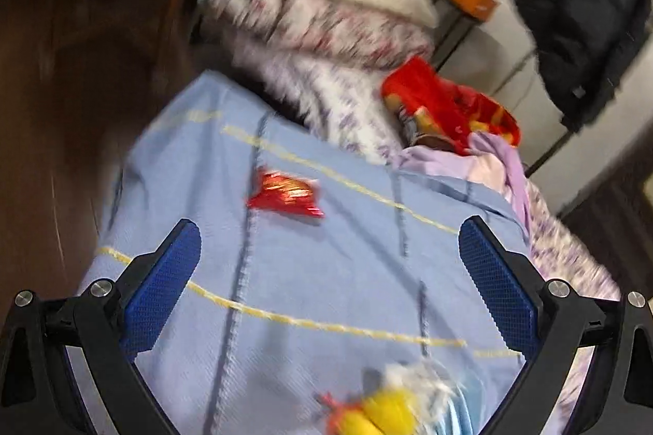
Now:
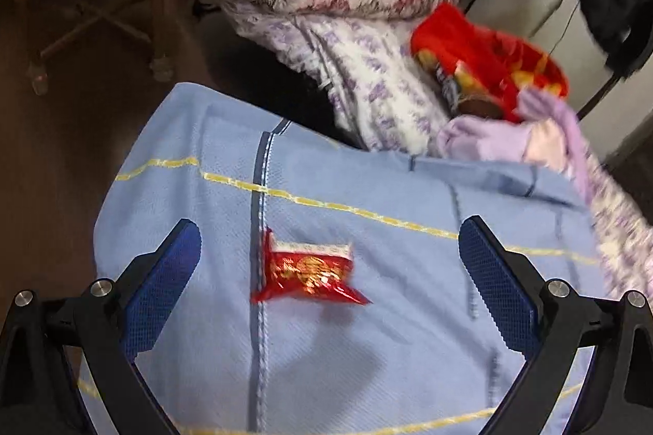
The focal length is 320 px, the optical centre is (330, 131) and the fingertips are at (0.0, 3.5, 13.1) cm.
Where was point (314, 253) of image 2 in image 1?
[293, 178]
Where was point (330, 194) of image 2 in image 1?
[307, 157]
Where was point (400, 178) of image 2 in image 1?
[355, 160]
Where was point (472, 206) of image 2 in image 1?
[410, 190]
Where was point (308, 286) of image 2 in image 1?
[285, 197]
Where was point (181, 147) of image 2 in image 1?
[208, 108]
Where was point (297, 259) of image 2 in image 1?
[281, 179]
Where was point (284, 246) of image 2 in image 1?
[272, 171]
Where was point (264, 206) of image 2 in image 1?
[259, 155]
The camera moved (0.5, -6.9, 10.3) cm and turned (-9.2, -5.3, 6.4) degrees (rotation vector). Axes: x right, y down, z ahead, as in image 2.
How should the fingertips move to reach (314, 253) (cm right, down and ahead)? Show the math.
Same point in image 1: (293, 178)
Lens distortion: small
With the camera's turn undone = (293, 178) rotated by (9.2, 5.3, -6.4) degrees = (326, 128)
Shift in y = 128 - 253 = -125 px
Pixels from centre = 128 - 131 = -3 px
Depth = (focal length · move down - pixels from centre · move ahead) / shift = (320 · (-6.9) - (-3) · 10.3) / (-125) = (-2208 - (-30.9)) / (-125) = -2177.1 / (-125) = 17.4 cm
Right of the camera ≈ -0.9 cm
Down from the camera ≈ 7.0 cm
From the fingertips = (right, down, depth) - fingertips = (-0.9, 7.0, 17.4) - (0.0, 3.5, 13.1) = (-0.9, 3.5, 4.3) cm
Would closing now pinch that exact spot? no
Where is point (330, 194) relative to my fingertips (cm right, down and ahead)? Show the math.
Same point in image 1: (307, 157)
Lens distortion: small
With the camera's turn undone = (307, 157) rotated by (9.2, 5.3, -6.4) degrees = (337, 106)
Shift in y = 106 - 194 = -88 px
Pixels from centre = 106 - 131 = -25 px
Depth = (focal length · move down - pixels from centre · move ahead) / shift = (320 · (-6.9) - (-25) · 10.3) / (-88) = (-2208 - (-257.5)) / (-88) = -1950.5 / (-88) = 22.2 cm
Right of the camera = (x - centre x) · depth / focal length = (330 - 330) · 22.2 / 320 = 0.0 cm
Down from the camera = (y - centre y) · depth / focal length = (194 - 131) · 22.2 / 320 = 4.4 cm
From the fingertips = (right, down, depth) - fingertips = (0.0, 4.4, 22.2) - (0.0, 3.5, 13.1) = (0.0, 0.9, 9.1) cm
Would closing now pinch that exact spot? no
